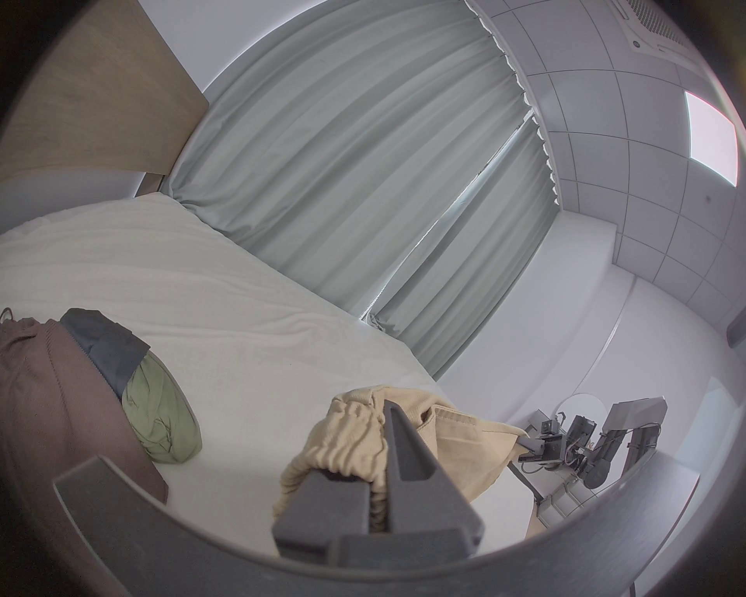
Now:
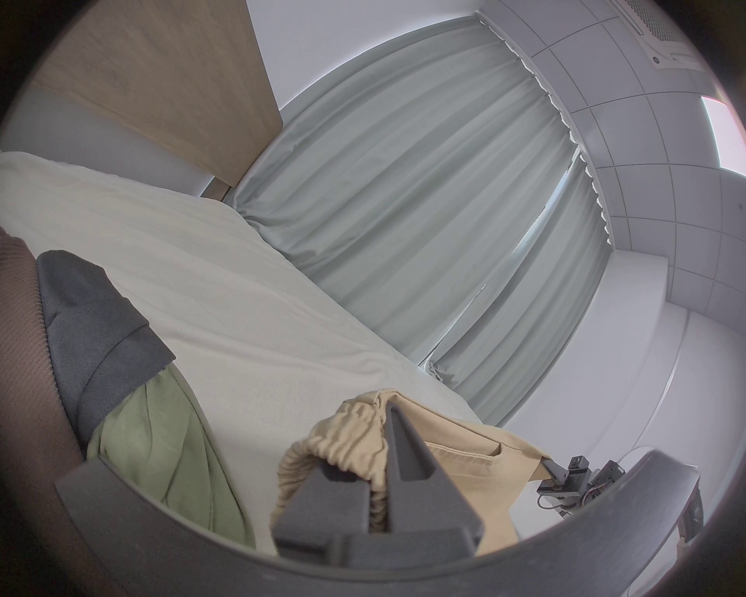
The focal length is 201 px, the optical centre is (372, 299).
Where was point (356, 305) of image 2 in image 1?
[294, 270]
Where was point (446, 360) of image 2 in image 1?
[386, 312]
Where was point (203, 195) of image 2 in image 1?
[139, 192]
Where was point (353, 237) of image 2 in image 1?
[286, 207]
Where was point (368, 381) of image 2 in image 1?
[294, 339]
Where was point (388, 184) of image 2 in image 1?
[316, 152]
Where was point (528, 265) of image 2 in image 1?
[464, 223]
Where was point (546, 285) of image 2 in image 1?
[484, 241]
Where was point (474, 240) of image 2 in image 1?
[406, 201]
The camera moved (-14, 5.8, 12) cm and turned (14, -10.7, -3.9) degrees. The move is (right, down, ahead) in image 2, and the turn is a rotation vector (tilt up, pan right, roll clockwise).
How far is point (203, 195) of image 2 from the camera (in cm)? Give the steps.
Same point in image 1: (139, 192)
Lens distortion: too large to triangulate
Estimated depth ≈ 68.3 cm
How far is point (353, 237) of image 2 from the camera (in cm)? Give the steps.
Same point in image 1: (286, 207)
Lens distortion: too large to triangulate
Estimated depth ≈ 99.4 cm
